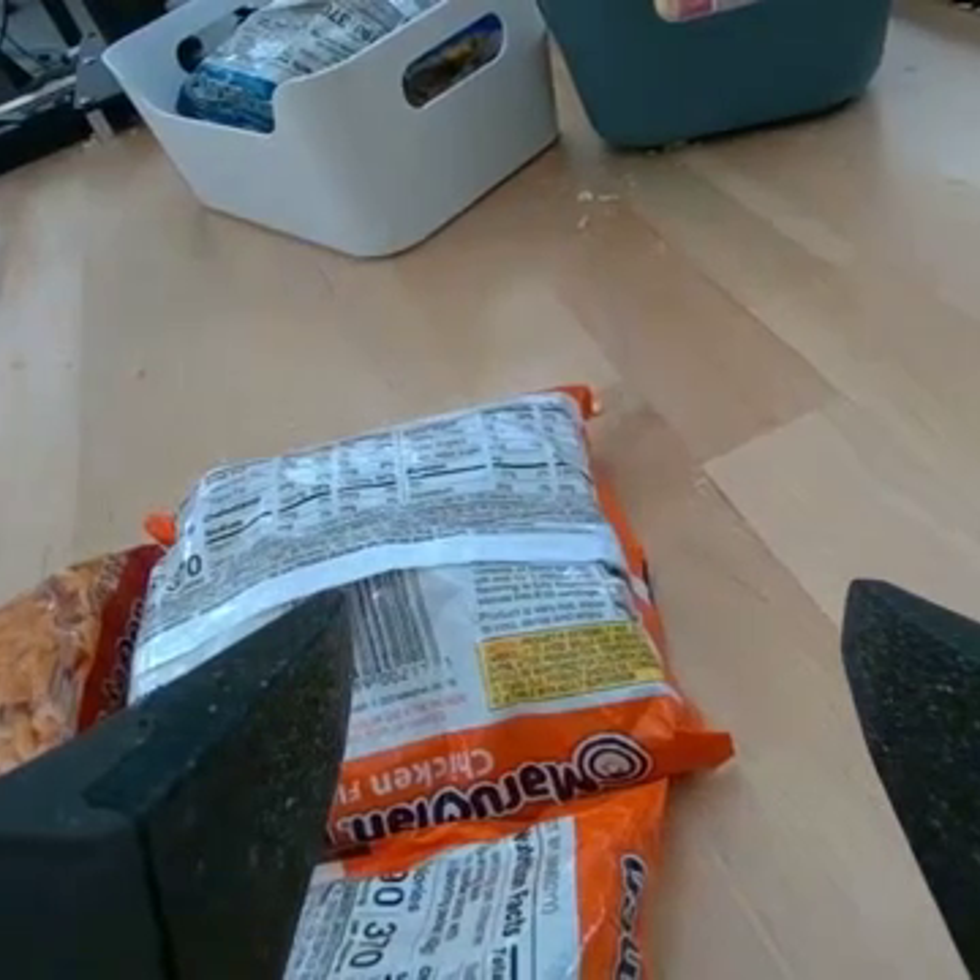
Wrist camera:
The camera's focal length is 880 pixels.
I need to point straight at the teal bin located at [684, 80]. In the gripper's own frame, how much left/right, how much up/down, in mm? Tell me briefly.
Shift 58 mm right and 90 mm up.

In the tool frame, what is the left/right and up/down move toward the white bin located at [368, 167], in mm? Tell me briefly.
Move 66 mm left and 57 mm up.

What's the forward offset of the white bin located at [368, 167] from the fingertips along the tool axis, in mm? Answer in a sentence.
The forward offset of the white bin located at [368, 167] from the gripper's fingertips along the gripper's pointing direction is 265 mm.

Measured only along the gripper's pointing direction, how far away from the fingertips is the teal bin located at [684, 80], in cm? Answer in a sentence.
The approach depth from the fingertips to the teal bin located at [684, 80] is about 29.0 cm.

